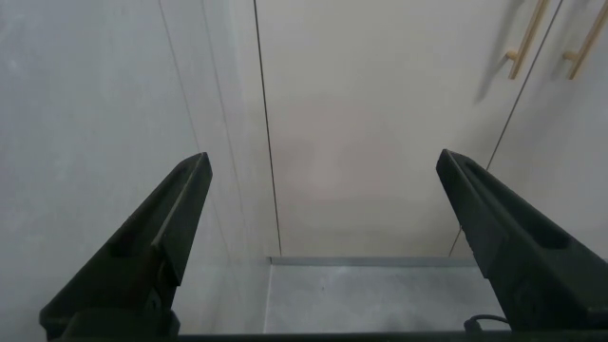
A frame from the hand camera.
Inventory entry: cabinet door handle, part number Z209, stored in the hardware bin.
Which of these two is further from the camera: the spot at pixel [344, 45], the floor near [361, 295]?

I think the floor near [361, 295].

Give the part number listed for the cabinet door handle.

The part number listed for the cabinet door handle is Z209.

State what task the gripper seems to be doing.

None clear; the open gripper faces closed doors

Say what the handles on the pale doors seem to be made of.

Brass-coloured metal

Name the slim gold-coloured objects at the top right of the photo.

Door handles

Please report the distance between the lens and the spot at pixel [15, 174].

The spot at pixel [15, 174] sits about 0.118 metres away.

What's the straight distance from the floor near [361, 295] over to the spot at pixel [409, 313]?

My estimate is 0.118 metres.

